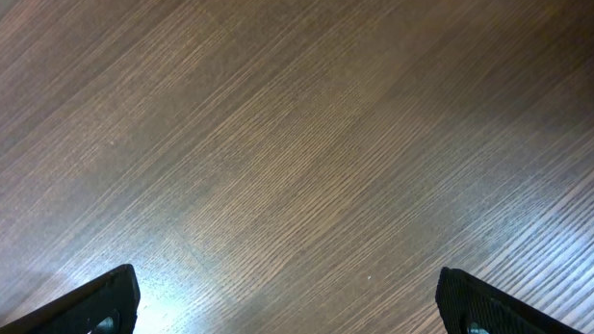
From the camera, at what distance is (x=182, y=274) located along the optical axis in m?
0.298

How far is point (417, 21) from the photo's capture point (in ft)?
0.945

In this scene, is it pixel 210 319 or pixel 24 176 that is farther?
pixel 24 176

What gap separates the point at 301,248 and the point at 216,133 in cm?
13.6

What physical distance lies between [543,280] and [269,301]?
0.799 ft

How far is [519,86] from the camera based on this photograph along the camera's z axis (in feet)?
0.914

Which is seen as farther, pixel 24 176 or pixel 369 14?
pixel 24 176

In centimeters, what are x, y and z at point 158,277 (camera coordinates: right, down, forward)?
(-13.4, 10.7, 30.0)

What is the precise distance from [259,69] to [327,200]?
0.460ft

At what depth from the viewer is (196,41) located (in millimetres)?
305

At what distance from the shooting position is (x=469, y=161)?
0.280 meters

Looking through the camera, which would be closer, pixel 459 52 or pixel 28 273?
pixel 459 52

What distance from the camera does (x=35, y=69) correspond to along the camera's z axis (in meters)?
0.319

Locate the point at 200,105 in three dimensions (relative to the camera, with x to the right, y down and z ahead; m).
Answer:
(-0.094, -0.060, 0.303)

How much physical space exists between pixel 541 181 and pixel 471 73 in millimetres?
114

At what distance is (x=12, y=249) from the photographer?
0.314m

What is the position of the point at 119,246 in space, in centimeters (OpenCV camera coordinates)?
(-17.4, 7.9, 30.5)

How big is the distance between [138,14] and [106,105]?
0.097 meters

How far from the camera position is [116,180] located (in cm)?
30.7

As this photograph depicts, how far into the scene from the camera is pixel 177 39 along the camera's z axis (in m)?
0.307

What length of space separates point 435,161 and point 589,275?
0.161 meters
